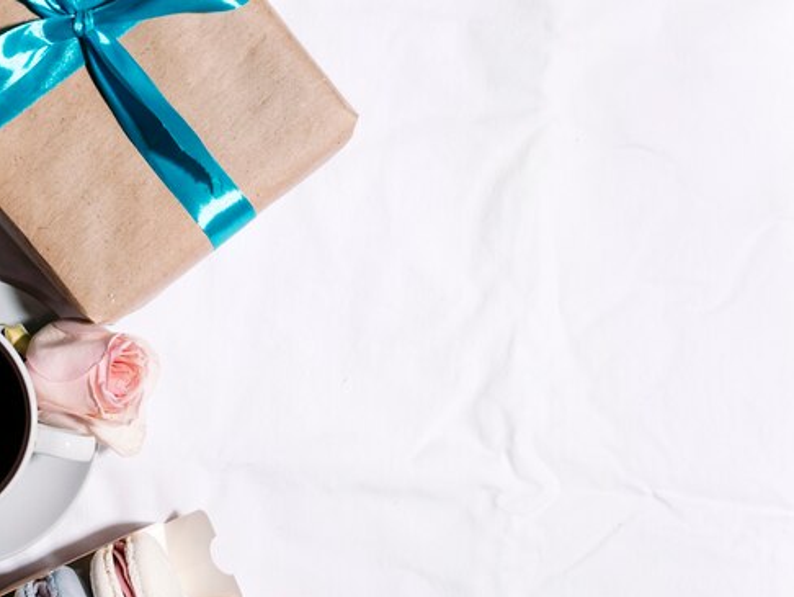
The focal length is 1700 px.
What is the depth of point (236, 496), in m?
0.815
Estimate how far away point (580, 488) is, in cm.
83.2
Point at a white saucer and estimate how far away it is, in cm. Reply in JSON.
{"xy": [31, 486], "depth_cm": 76.6}
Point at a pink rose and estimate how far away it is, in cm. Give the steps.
Pixel: (92, 381)
Edge pixels: (38, 332), (142, 429)
Apparent span = √((142 - 38)² + (429 - 332)²) = 142 px
Real span ≈ 6.1 cm
Depth = focal length × real span / apparent span = 1700 × 6.1 / 142 = 73.0 cm
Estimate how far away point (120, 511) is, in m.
0.806
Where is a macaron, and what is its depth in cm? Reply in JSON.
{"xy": [138, 594], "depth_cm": 75.2}
